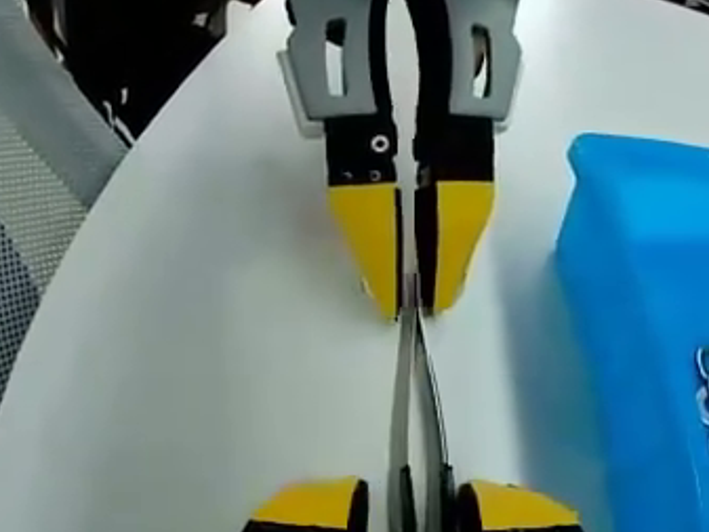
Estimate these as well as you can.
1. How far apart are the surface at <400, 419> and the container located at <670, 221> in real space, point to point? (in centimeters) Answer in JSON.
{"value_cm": 14.0}
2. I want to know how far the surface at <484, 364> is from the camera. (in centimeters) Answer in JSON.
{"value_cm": 14.3}
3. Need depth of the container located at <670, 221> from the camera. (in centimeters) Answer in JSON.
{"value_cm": 15.5}
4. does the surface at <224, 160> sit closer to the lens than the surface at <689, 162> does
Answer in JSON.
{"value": false}
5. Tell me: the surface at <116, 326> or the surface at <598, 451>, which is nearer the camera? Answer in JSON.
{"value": "surface at <598, 451>"}
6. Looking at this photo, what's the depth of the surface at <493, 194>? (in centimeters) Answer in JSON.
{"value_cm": 14.1}
